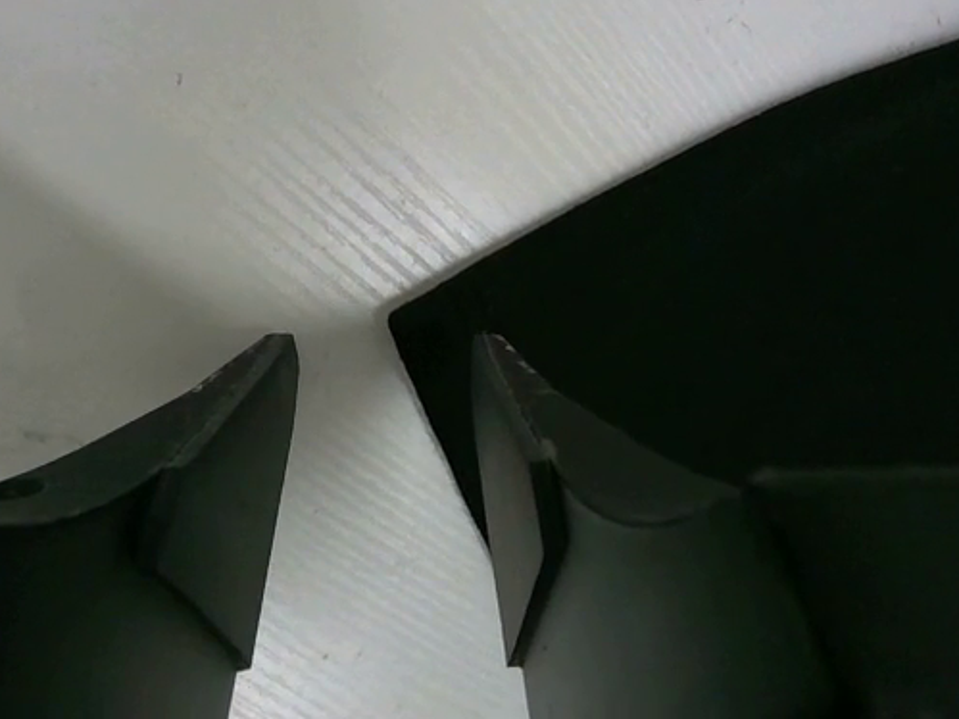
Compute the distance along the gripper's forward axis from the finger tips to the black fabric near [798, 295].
4.2 cm or so.
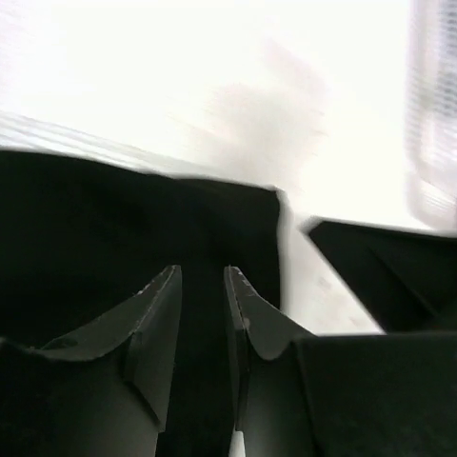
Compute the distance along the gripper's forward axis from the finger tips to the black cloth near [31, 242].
2.9 cm or so.
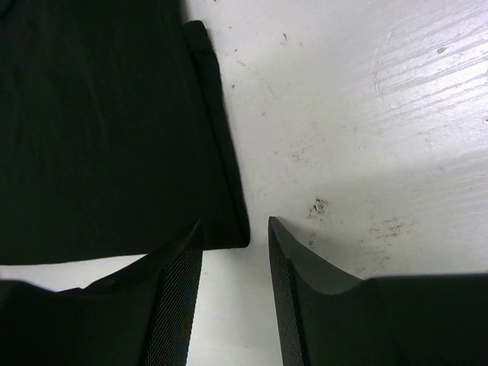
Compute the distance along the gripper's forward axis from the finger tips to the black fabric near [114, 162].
7.4 cm or so.
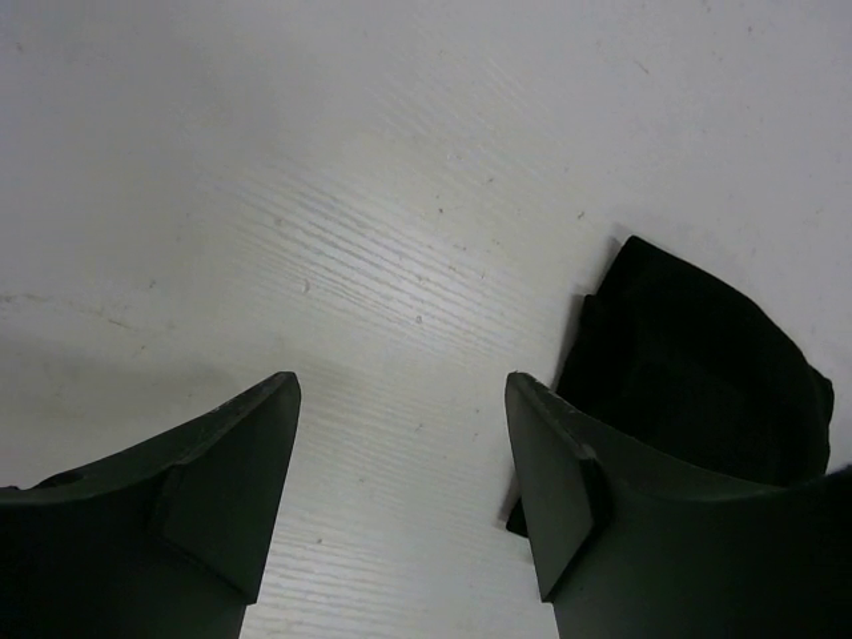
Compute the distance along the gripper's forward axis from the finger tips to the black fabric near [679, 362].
7.2 cm or so.
